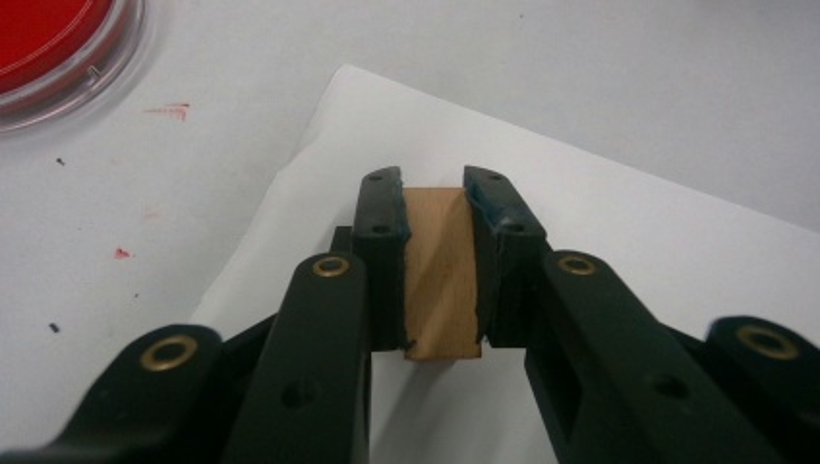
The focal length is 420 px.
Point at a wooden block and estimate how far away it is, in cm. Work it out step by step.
Position in the image: (439, 254)
Edges: (434, 190), (444, 358)
Size in the image = √((444 - 434)² + (358 - 190)²) = 168 px
Physical size ≈ 3.7 cm
Depth = focal length · physical size / size in the image = 420 · 3.7 / 168 = 9.2 cm
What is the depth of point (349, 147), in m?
0.118
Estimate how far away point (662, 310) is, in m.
0.106
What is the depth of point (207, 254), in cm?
10.7
